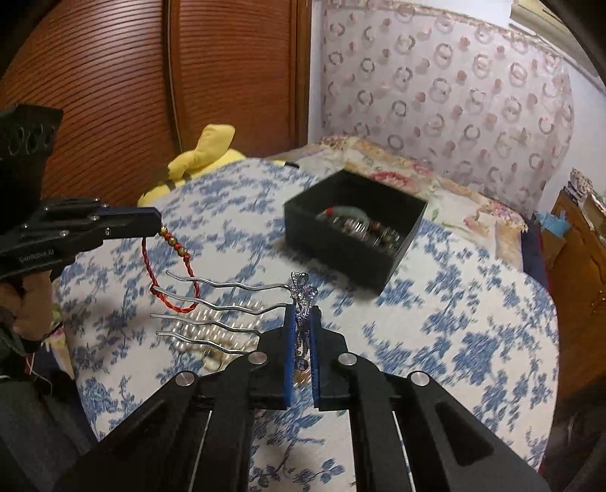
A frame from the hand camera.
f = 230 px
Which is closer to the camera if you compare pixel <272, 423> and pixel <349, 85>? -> pixel <272, 423>
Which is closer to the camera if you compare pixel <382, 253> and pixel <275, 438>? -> pixel <275, 438>
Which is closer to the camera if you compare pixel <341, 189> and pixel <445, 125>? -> pixel <341, 189>
